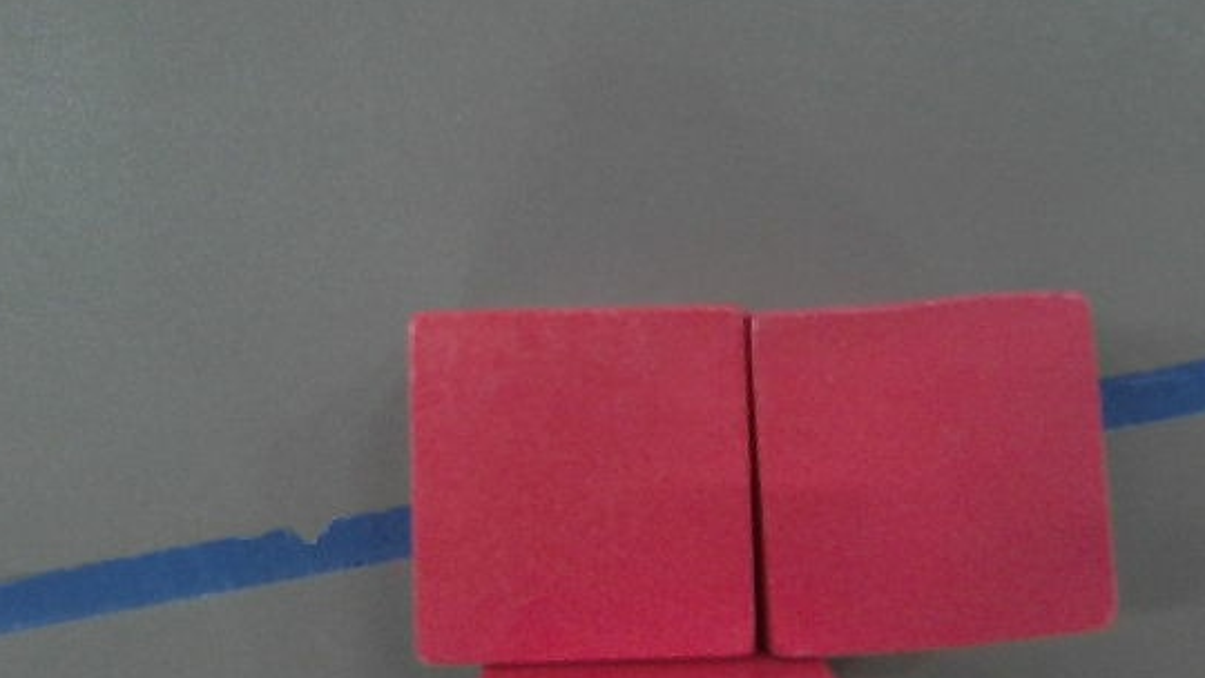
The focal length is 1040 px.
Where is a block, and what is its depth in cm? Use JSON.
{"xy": [931, 431], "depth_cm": 15.0}
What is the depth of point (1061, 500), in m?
0.150
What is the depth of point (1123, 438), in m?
0.198
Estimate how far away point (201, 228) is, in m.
0.199
